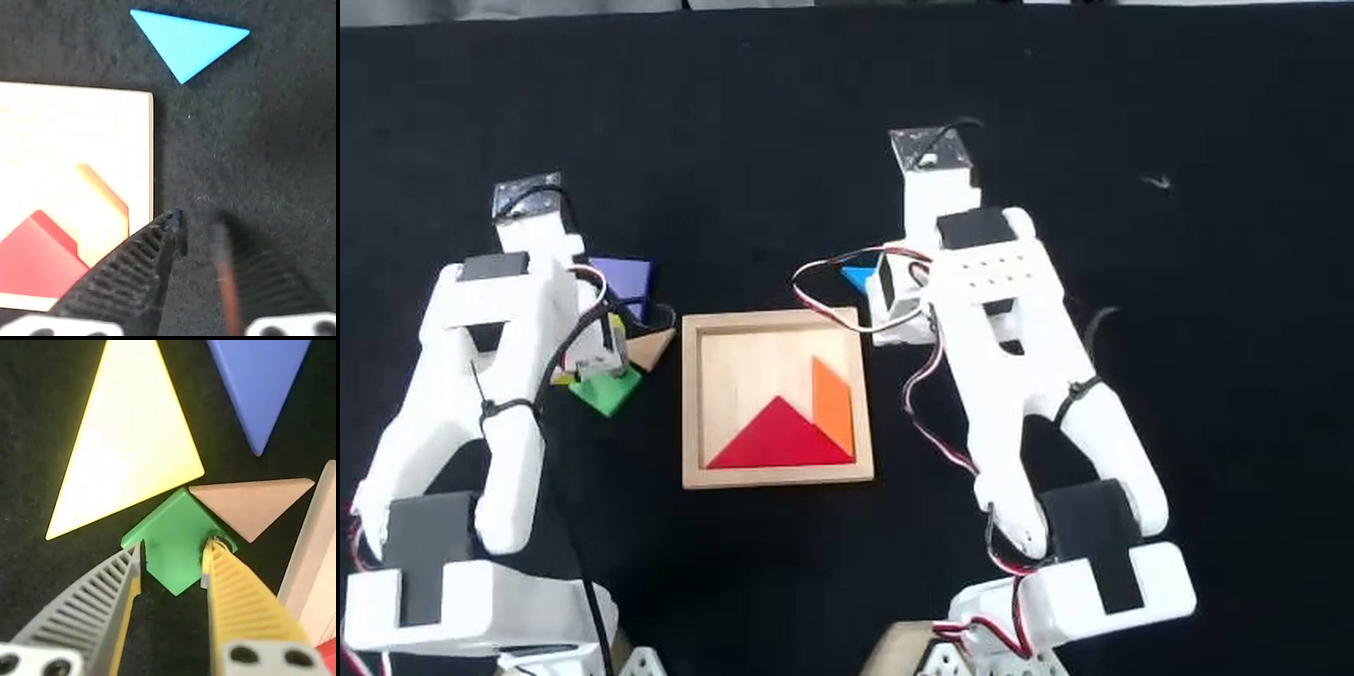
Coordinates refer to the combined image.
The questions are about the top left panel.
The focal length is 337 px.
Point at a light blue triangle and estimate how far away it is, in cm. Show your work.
Position in the image: (191, 41)
Endpoints: (179, 81), (190, 19)
Size in pixels = √((190 − 179)² + (81 − 19)²) = 63 px
True size ≈ 2.4 cm
Distance from the camera = focal length × true size ÷ size in pixels = 337 × 2.4 ÷ 63 = 12.8 cm
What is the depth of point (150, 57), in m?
0.147
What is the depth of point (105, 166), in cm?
16.0
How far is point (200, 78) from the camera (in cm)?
14.8
